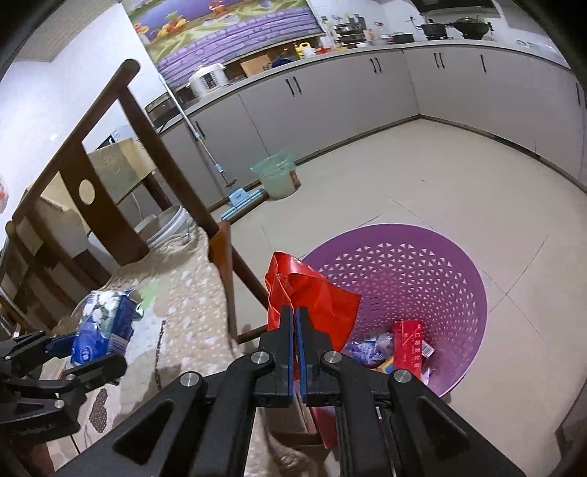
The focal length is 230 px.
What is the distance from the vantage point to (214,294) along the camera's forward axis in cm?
24.6

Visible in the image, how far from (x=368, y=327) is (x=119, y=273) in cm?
52.1

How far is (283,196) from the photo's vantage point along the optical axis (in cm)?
132.5

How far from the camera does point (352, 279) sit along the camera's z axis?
0.990 feet

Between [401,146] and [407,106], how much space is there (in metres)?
0.684

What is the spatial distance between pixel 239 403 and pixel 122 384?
0.286 meters

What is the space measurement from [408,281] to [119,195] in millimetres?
907

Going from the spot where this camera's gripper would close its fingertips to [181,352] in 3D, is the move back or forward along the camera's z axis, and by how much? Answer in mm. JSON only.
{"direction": "forward", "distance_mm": 77}

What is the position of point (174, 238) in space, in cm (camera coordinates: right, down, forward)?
(-23.4, -3.0, 41.8)

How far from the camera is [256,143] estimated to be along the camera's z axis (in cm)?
143.9

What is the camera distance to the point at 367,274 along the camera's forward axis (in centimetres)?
29.9

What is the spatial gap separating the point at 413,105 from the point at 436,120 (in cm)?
25.9

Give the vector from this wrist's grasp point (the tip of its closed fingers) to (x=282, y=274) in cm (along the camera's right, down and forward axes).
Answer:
(-0.5, -2.3, 1.4)

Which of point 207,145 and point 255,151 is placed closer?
point 207,145

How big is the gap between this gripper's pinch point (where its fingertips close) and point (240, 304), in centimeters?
77.0

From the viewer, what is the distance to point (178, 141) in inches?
49.37

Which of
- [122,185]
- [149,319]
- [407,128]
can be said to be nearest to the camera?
[149,319]

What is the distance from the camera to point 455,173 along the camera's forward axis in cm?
89.6

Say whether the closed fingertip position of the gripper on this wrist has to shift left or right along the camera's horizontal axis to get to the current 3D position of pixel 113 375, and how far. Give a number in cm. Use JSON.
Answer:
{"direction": "left", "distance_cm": 12.2}

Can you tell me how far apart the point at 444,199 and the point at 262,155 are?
3.986 ft

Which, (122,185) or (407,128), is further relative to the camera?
(407,128)

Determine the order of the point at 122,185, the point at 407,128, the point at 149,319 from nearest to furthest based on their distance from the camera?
the point at 149,319
the point at 122,185
the point at 407,128

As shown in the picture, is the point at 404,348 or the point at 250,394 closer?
the point at 250,394

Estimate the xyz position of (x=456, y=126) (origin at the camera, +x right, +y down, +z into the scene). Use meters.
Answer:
(1.407, -1.065, 1.272)

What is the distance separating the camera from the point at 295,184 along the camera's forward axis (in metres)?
1.326

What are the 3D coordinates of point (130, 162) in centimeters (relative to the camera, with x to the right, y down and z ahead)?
(-72.3, -41.1, 77.8)

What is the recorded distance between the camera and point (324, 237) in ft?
3.091
